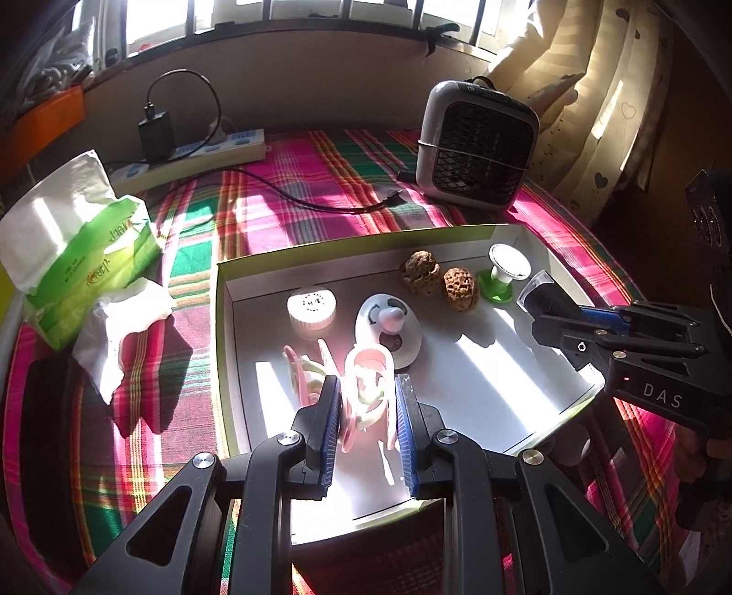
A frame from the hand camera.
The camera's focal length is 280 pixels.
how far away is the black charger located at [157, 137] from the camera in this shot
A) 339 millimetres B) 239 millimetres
B
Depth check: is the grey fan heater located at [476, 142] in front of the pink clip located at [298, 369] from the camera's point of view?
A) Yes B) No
B
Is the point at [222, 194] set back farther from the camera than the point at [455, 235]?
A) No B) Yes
B
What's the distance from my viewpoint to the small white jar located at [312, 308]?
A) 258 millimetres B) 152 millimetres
B
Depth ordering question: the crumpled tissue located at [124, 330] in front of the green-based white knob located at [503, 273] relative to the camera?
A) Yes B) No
A
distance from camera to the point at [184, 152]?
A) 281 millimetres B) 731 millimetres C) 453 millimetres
A
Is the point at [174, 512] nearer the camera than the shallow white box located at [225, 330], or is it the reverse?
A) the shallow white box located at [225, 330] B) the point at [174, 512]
B
